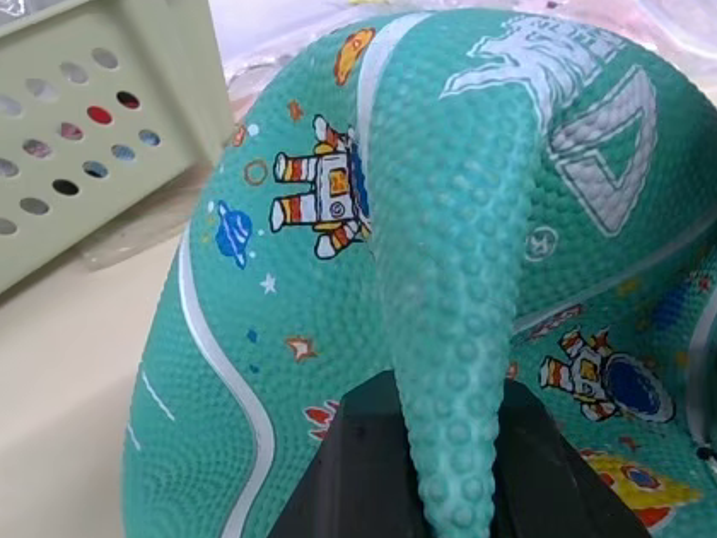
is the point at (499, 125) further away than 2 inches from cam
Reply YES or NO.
YES.
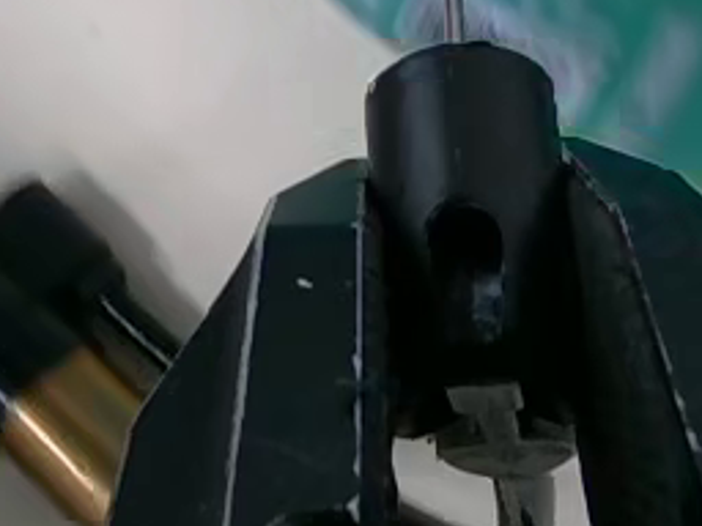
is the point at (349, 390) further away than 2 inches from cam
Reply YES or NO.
YES.
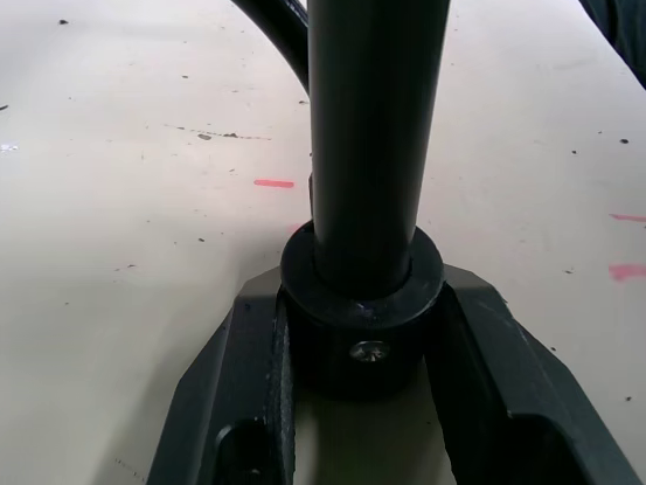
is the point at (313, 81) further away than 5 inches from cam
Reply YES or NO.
NO.
